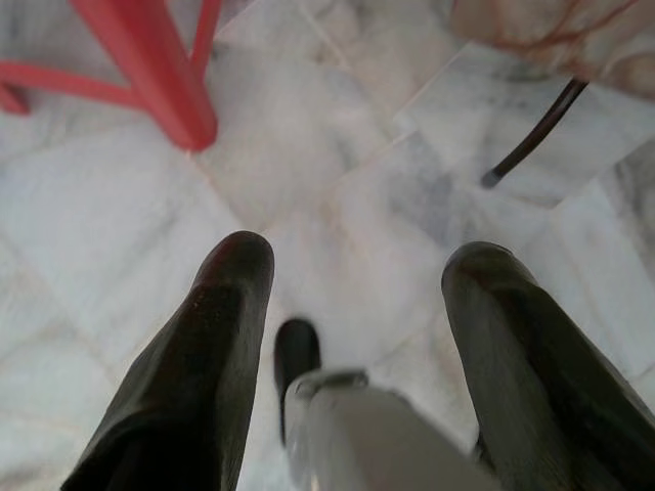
- distance camera to the surface at [305, 72] (inches): 27.5
- depth of the surface at [558, 284] (inches): 27.0
- camera-to-surface at [406, 151] distance (inches): 27.2
